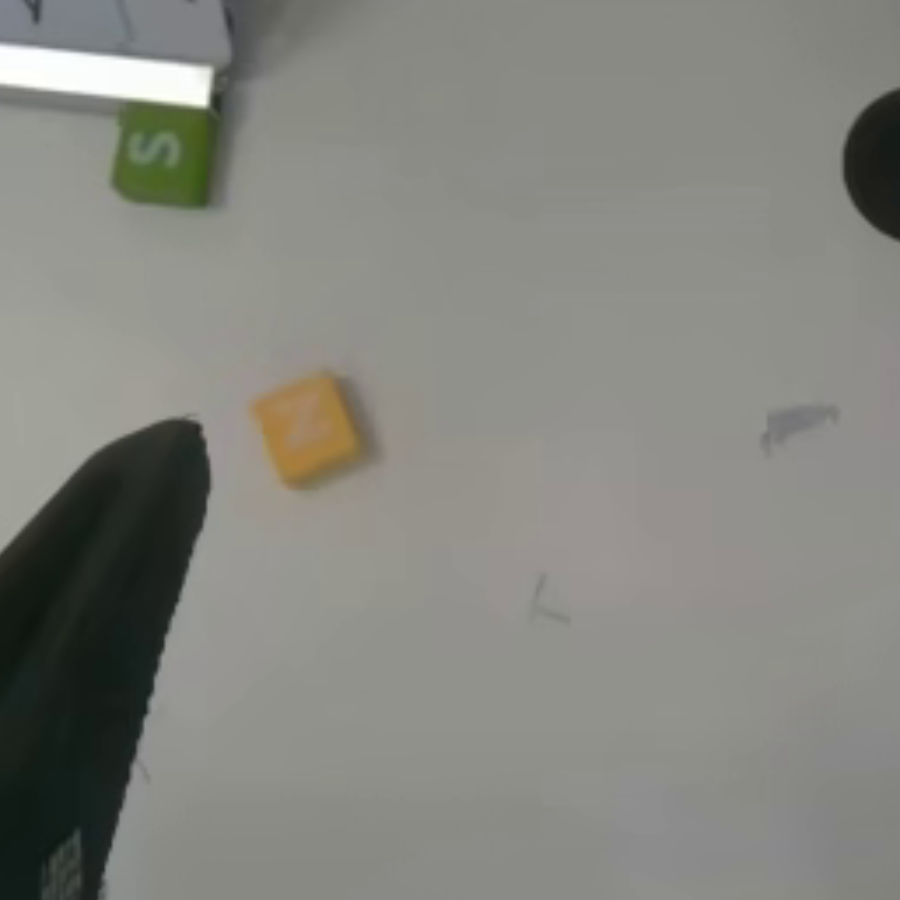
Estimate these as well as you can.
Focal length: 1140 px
From the image, the width of the green block is estimated at 32 mm.
The green block lies at roughly 389 mm from the camera.
